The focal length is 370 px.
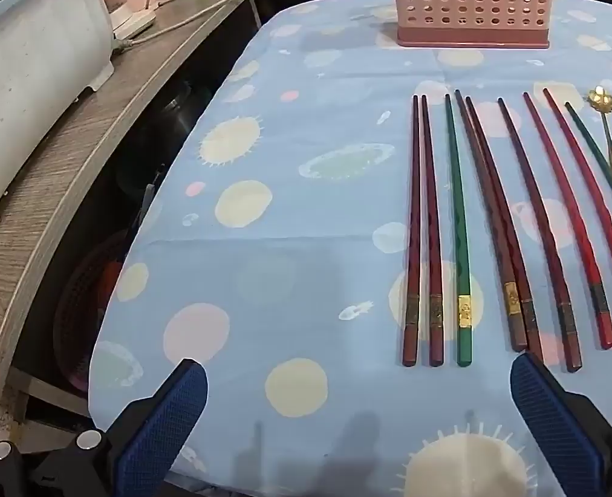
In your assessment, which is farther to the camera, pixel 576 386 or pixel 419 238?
pixel 419 238

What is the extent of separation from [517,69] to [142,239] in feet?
1.296

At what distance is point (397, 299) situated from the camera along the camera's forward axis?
0.688 feet

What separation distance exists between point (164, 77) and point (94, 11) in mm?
142

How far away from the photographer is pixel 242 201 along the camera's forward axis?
0.949ft

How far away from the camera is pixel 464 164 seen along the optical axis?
252 mm

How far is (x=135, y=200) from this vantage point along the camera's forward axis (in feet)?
2.079

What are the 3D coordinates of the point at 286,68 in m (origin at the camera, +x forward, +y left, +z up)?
(0.405, 0.028, 0.213)

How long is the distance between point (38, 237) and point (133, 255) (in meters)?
0.087

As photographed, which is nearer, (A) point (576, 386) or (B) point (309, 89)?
(A) point (576, 386)

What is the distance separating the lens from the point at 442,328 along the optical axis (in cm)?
18.9

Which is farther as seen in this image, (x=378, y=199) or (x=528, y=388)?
(x=378, y=199)

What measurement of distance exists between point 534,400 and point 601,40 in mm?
507

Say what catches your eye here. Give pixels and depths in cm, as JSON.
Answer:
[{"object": "small gold spoon", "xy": [608, 135], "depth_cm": 23.0}, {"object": "wooden counter", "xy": [71, 172], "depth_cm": 28.3}, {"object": "blue dotted tablecloth", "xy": [294, 195], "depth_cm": 27.8}]

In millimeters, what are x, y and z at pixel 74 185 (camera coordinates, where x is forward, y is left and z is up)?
(269, 199, 52)

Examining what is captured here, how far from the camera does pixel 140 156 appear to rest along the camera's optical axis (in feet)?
2.008

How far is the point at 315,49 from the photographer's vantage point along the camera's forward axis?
417mm

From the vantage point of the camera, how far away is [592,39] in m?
0.319
